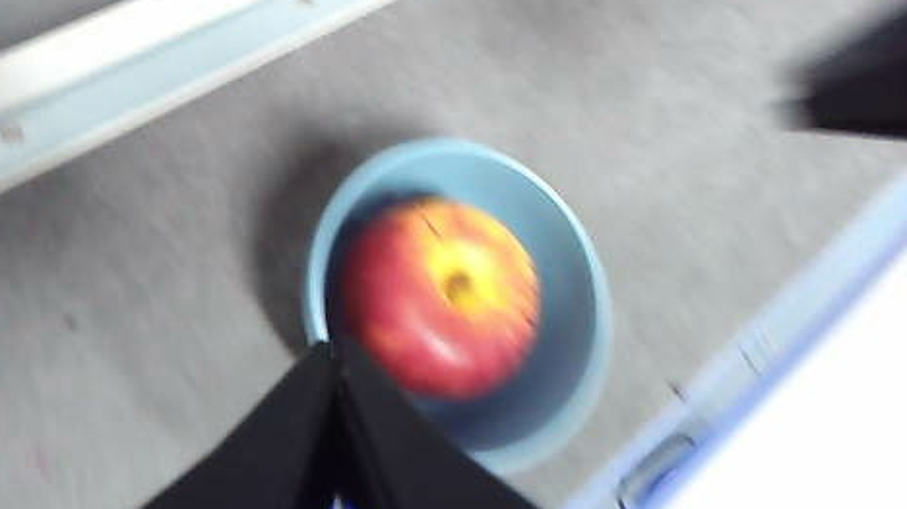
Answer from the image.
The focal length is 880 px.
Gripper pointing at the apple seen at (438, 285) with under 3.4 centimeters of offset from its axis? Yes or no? no
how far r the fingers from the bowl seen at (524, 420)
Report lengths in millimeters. approx. 229 millimeters
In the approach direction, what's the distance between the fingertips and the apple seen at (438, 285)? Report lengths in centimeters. approx. 17.6 centimeters
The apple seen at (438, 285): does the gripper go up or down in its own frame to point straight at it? down
